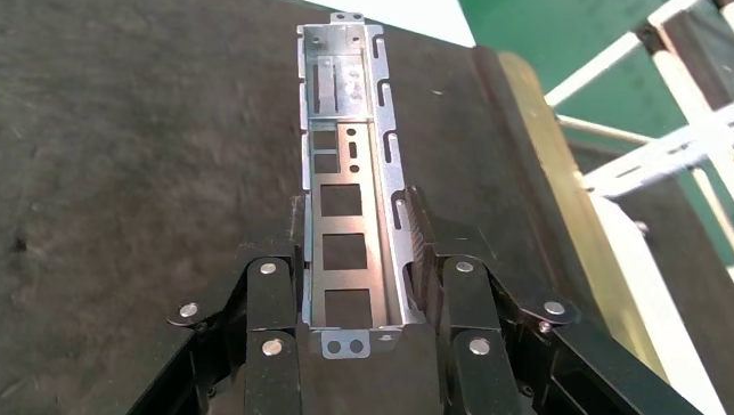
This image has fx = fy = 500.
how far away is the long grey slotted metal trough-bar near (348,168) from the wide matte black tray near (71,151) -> Around 11.8 centimetres.
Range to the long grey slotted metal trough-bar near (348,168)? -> Around 17.9 centimetres.
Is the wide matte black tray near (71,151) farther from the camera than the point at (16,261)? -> Yes.
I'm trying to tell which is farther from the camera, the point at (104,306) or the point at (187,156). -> The point at (187,156).
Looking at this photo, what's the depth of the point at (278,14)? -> Around 30.6 centimetres.
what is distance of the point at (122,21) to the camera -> Around 23.8 centimetres.
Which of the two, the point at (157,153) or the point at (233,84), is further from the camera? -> The point at (233,84).
